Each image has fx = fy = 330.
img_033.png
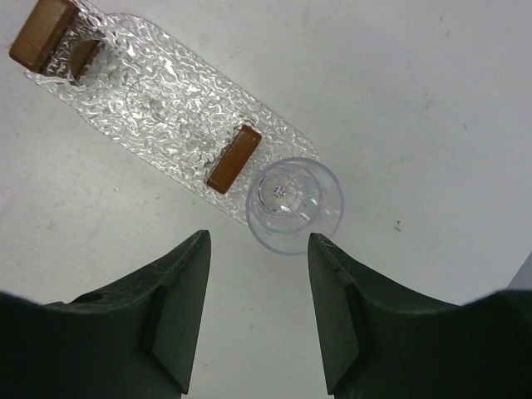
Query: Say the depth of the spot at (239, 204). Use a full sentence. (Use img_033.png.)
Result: In camera coordinates, the spot at (239, 204) has a depth of 358 mm.
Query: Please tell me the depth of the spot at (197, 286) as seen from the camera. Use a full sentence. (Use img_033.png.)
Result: From where the picture was taken, the spot at (197, 286) is about 124 mm away.
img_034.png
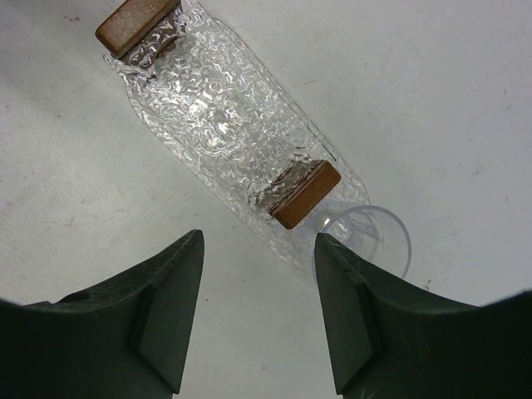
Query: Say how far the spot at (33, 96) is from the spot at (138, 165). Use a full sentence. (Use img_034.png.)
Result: Taking depth into account, the spot at (33, 96) and the spot at (138, 165) are 102 mm apart.
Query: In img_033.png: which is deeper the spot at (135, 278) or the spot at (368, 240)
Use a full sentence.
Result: Of the pair the spot at (135, 278) and the spot at (368, 240), the one farther out is the spot at (368, 240).
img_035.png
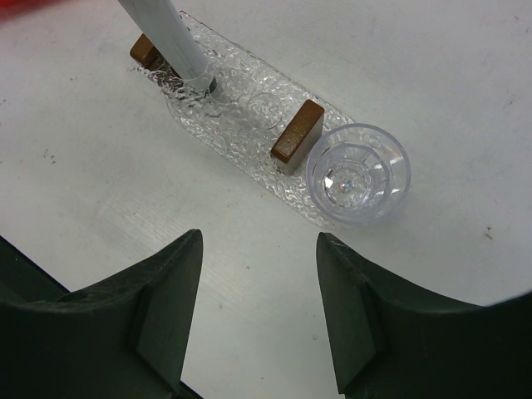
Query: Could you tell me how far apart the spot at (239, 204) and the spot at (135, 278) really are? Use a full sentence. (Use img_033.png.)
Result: The segment joining the spot at (239, 204) and the spot at (135, 278) has a length of 268 mm.
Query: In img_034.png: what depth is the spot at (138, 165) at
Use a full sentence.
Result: The spot at (138, 165) sits 300 mm from the camera.
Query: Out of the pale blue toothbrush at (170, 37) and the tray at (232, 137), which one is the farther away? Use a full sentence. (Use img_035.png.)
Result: Out of the pale blue toothbrush at (170, 37) and the tray at (232, 137), the one further from the camera is the tray.
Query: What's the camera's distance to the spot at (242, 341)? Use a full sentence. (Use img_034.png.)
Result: The spot at (242, 341) has a depth from the camera of 345 mm.
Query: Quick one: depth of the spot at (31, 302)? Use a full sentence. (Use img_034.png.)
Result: The depth at the spot at (31, 302) is 300 mm.
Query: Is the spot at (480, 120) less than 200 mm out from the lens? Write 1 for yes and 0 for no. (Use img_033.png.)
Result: 0
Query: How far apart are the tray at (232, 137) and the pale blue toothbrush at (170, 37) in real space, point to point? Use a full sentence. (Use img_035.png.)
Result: The segment joining the tray at (232, 137) and the pale blue toothbrush at (170, 37) has a length of 134 mm.
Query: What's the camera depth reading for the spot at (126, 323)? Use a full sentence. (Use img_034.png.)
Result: The spot at (126, 323) lies at roughly 68 mm from the camera.
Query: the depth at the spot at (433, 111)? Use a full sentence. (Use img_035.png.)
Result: Seen from the camera, the spot at (433, 111) lies at a depth of 350 mm.
